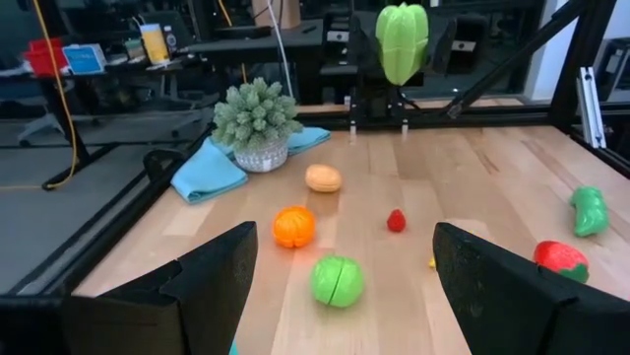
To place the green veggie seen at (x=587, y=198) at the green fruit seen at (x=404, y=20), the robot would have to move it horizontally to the left in the image.
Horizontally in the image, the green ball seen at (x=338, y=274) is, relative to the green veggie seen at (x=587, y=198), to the left.
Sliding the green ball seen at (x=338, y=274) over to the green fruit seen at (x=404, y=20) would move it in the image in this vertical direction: up.
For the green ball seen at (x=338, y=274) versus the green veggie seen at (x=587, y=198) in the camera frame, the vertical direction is down.
